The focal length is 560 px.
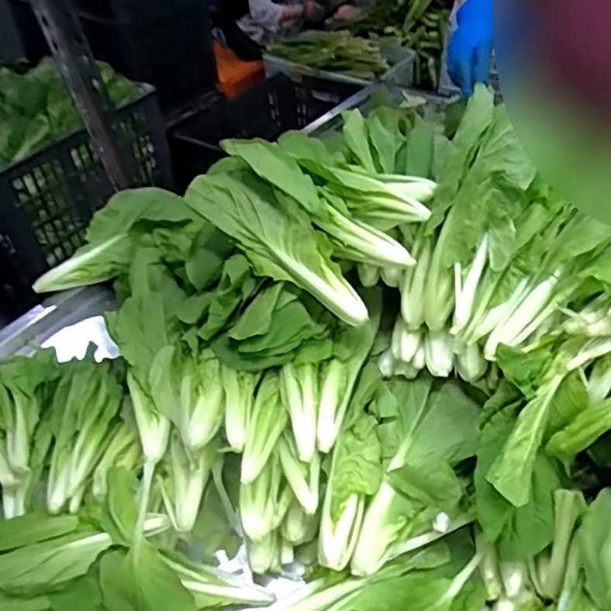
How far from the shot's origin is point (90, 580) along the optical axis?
1.331ft

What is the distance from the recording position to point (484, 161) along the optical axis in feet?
1.362

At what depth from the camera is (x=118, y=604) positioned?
393 millimetres

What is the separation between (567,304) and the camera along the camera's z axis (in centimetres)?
41.0

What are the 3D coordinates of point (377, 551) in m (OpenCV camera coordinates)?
(0.053, 0.181, 0.413)

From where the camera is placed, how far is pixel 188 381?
1.624 feet

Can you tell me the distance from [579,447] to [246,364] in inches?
10.43

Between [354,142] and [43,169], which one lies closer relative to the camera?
[354,142]

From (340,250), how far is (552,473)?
0.766 ft

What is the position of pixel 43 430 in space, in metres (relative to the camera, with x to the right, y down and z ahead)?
(-0.242, 0.116, 0.518)

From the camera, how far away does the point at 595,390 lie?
1.296ft

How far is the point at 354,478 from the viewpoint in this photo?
419mm

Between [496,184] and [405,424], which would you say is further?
[405,424]

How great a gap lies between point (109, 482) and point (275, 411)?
0.141m

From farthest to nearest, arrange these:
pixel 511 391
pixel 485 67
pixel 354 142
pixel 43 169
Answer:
pixel 43 169
pixel 485 67
pixel 354 142
pixel 511 391

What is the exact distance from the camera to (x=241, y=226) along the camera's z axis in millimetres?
515

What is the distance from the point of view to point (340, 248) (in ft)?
1.533

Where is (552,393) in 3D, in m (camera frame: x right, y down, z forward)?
(0.177, 0.063, 0.401)

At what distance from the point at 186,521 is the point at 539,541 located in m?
0.258

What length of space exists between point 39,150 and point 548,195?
1214 millimetres

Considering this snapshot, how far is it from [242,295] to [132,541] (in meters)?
0.216

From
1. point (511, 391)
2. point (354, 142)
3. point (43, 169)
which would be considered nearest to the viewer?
point (511, 391)

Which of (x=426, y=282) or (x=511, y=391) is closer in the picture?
(x=511, y=391)
